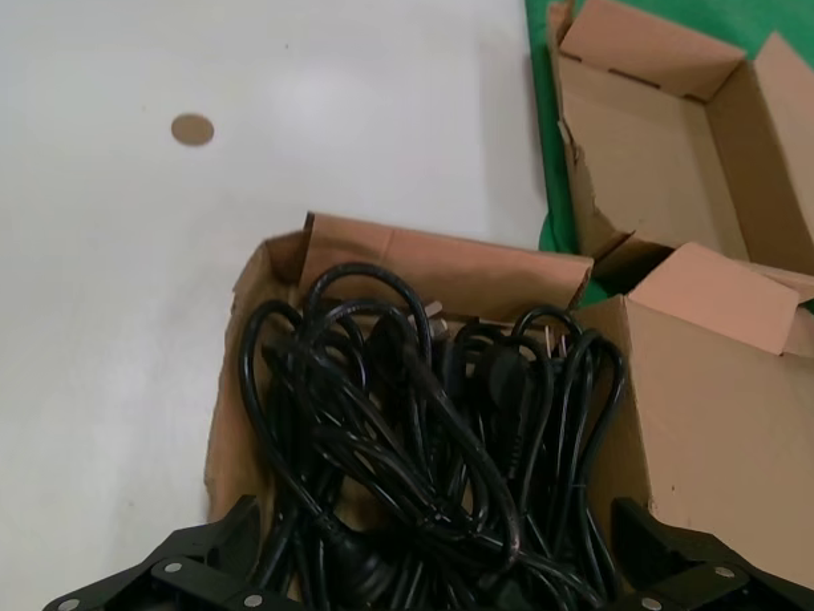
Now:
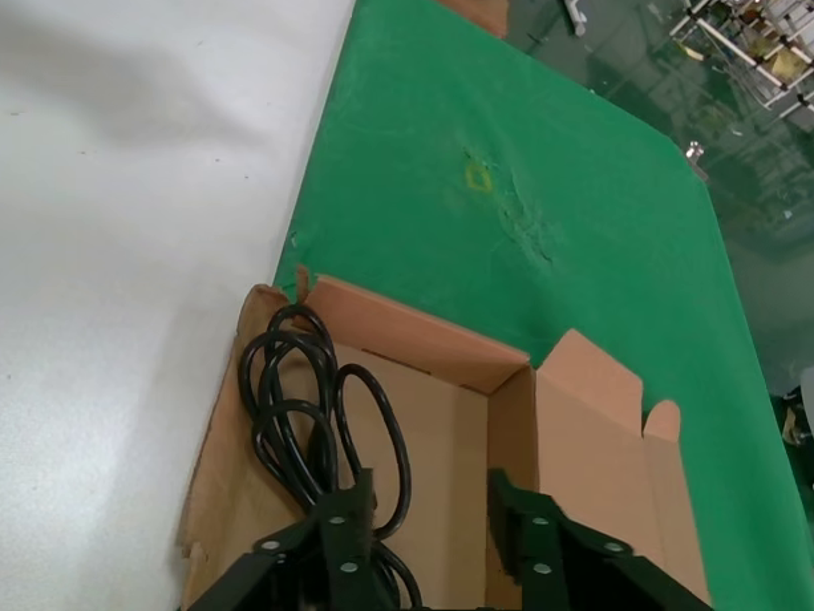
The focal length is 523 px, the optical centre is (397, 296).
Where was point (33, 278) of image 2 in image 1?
[384, 24]
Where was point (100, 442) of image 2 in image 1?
[465, 120]
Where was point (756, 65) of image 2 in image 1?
out of view
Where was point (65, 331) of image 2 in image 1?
[416, 55]
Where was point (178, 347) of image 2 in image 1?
[486, 67]
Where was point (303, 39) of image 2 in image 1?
out of view
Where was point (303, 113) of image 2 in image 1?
out of view
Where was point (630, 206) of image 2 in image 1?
out of view
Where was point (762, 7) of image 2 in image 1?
out of view
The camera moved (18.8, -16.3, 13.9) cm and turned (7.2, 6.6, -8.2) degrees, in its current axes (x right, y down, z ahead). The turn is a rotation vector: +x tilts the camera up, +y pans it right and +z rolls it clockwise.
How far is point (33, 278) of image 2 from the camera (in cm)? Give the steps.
Match in image 1: (384, 24)
Lens distortion: small
With the camera's turn undone = (384, 24) rotated by (-7.2, -6.6, 8.2) degrees = (358, 98)
Disparity in x = 358 - 33 = 325 px
Pixels from centre = 358 - 397 = -39 px
Depth = (focal length × move right - pixels from centre × move ahead) / disparity = (523 × 18.8 - (-39) × 13.9) / 325 = (9832.4 - (-542.1)) / 325 = 10374.5 / 325 = 31.9 cm
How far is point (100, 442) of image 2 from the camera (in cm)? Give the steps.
Match in image 1: (465, 120)
Lens distortion: small
With the camera's turn undone = (465, 120) rotated by (-7.2, -6.6, 8.2) degrees = (422, 198)
Disparity in x = 422 - 100 = 322 px
Pixels from centre = 422 - 397 = 25 px
Depth = (focal length × move right - pixels from centre × move ahead) / disparity = (523 × 18.8 - 25 × 13.9) / 322 = (9832.4 - 347.5) / 322 = 9484.9 / 322 = 29.5 cm
